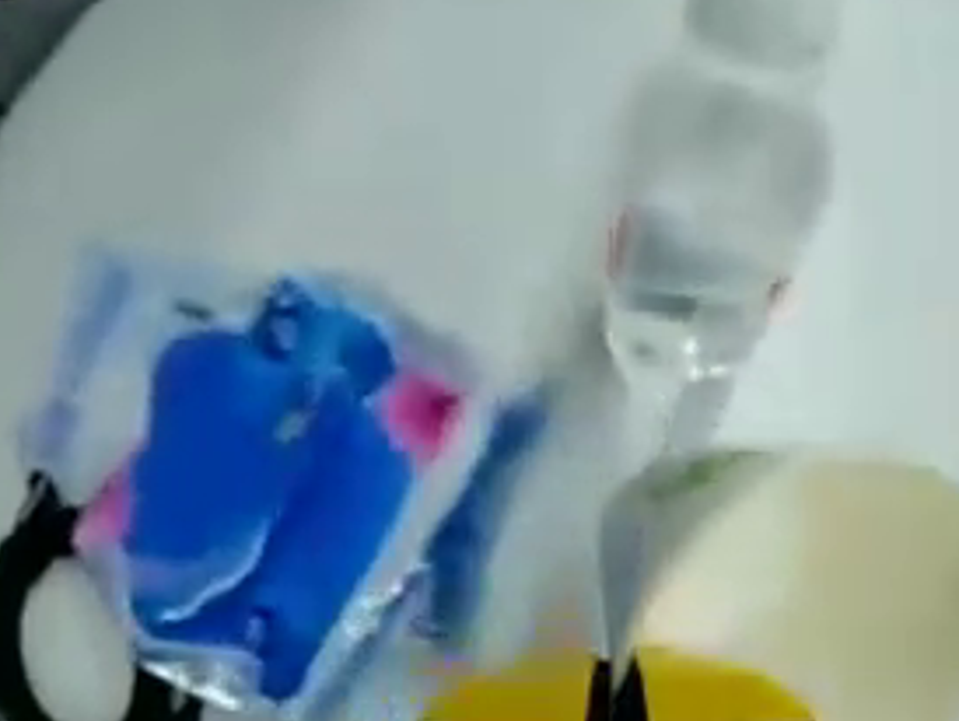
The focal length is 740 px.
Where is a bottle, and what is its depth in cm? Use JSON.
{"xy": [722, 180], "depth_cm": 16.6}
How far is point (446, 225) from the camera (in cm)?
31.0
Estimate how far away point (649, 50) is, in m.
0.367
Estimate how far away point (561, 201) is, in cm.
31.8
